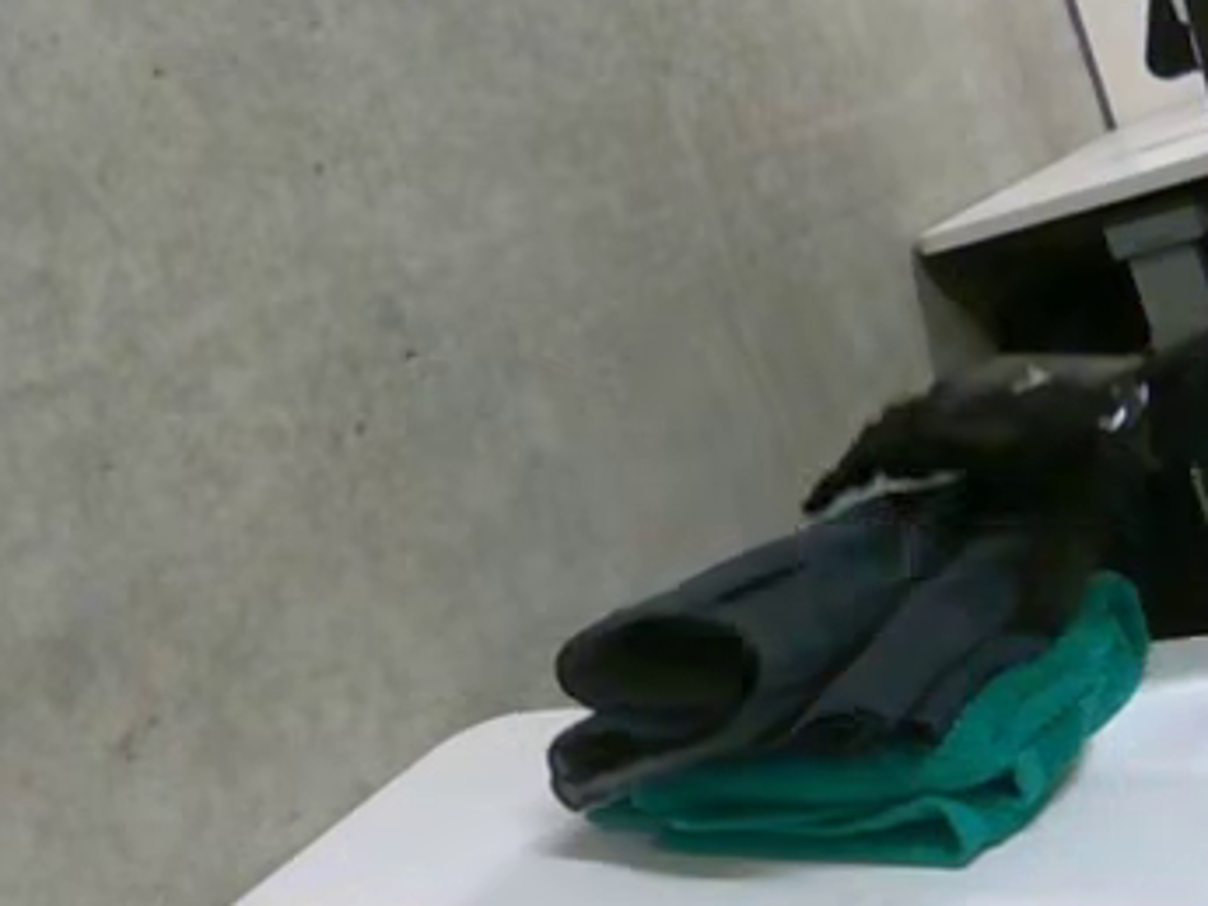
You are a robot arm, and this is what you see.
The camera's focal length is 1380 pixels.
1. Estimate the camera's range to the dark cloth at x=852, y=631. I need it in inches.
22.4 in
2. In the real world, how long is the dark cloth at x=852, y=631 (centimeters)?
23.8 cm
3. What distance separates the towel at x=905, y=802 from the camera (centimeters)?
53.7 cm
